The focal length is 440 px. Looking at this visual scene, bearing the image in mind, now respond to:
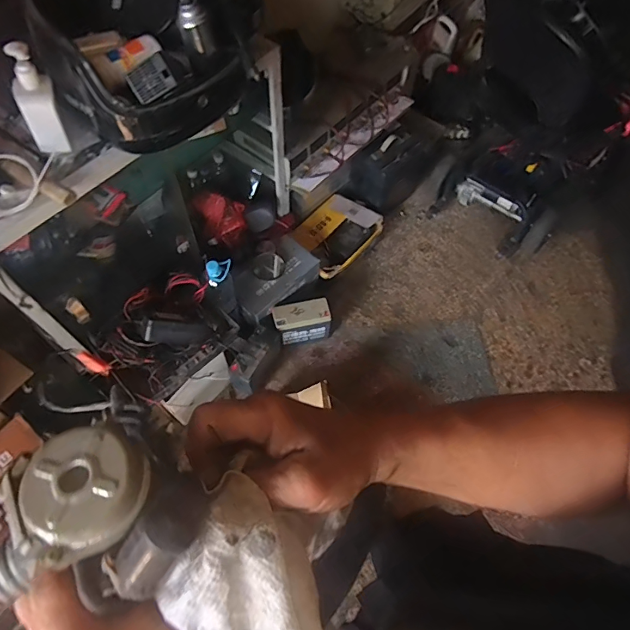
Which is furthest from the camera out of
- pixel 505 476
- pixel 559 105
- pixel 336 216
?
pixel 336 216

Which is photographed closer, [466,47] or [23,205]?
[23,205]

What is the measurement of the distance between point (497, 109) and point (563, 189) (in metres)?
0.402

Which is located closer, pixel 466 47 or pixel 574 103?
pixel 574 103

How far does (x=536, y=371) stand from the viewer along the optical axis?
1419 millimetres

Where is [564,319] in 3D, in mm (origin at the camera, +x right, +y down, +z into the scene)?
(850, 16, 1516)

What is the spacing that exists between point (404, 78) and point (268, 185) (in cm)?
60.8

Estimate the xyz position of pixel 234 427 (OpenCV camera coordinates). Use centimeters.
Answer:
(-4.6, 6.5, 24.9)

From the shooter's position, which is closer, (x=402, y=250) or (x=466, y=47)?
(x=402, y=250)

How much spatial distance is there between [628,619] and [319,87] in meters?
1.292

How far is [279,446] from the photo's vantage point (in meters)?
0.254

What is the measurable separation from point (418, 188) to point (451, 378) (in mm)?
762

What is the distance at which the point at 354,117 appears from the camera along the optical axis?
137.1cm

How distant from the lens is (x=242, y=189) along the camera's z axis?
149.6 cm

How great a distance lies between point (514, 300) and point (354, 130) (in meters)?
0.797

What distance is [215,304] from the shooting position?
117.1cm

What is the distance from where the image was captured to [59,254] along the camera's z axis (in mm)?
921

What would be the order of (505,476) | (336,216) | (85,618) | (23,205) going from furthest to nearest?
(336,216) → (23,205) → (505,476) → (85,618)

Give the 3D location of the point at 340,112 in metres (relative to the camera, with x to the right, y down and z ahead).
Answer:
(0.076, -0.604, 1.322)

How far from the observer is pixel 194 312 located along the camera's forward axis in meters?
1.166

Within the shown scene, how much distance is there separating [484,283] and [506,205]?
274 mm

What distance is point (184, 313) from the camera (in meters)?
1.148

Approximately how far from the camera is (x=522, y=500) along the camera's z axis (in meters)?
0.313
